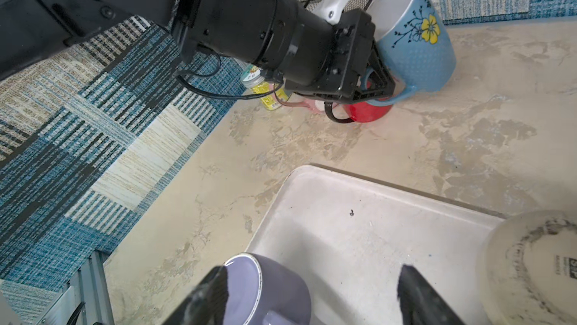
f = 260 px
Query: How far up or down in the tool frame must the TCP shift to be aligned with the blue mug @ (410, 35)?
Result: 5.7cm up
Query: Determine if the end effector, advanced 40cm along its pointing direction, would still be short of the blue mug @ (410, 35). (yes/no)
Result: no
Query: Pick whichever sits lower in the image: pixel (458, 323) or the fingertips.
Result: pixel (458, 323)
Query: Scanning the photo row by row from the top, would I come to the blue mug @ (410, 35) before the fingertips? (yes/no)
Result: yes
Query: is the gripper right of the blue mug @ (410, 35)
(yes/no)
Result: no
